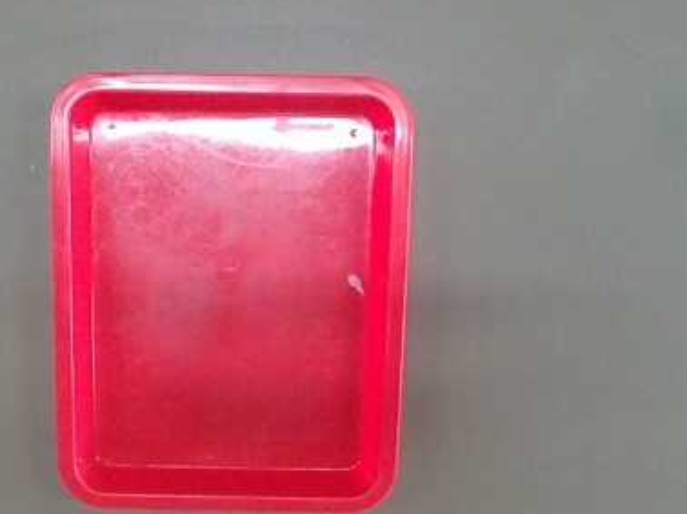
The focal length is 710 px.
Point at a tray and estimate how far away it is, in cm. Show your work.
Location: (233, 207)
Endpoints: (227, 508), (232, 76)
Size in pixels = sqrt((232 - 227)^2 + (508 - 76)^2) = 432 px
Actual size: about 32.9 cm
Depth = focal length * actual size / size in pixels = 710 * 32.9 / 432 = 54.1 cm
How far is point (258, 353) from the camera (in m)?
0.562
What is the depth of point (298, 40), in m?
0.530
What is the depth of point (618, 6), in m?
0.523
